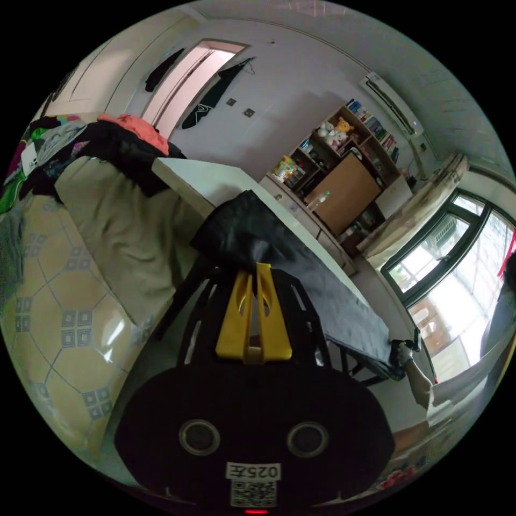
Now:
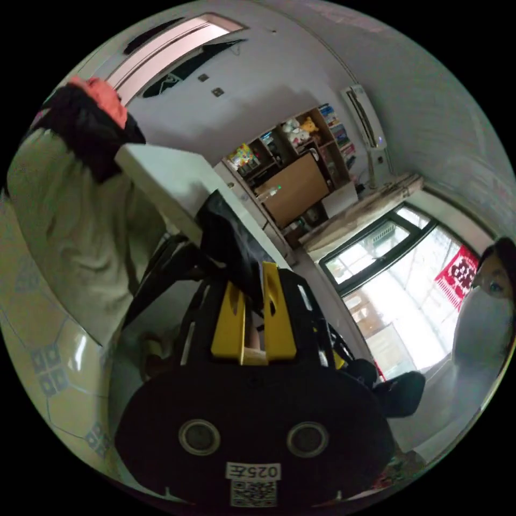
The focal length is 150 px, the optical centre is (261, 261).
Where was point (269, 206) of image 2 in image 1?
[320, 213]
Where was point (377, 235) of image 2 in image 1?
[438, 232]
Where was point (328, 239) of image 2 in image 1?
[388, 242]
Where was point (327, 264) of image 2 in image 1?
[390, 272]
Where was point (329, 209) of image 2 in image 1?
[385, 210]
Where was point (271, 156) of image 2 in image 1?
[314, 163]
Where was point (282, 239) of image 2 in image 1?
[339, 247]
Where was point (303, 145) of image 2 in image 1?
[343, 147]
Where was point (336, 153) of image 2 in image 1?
[378, 148]
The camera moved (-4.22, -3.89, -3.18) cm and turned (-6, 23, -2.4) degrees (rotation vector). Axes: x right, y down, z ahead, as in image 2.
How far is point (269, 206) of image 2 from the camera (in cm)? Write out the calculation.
In image 1: (320, 213)
Lens distortion: small
Without the rotation = (320, 213) rotated by (6, -23, 2.4) degrees = (260, 200)
Shift in x = 260 - 269 = -9 px, too small to triangulate
Depth by eye: about 160.9 cm
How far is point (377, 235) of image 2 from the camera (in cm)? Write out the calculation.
In image 1: (438, 232)
Lens distortion: too large to triangulate
Depth by eye: about 179.3 cm
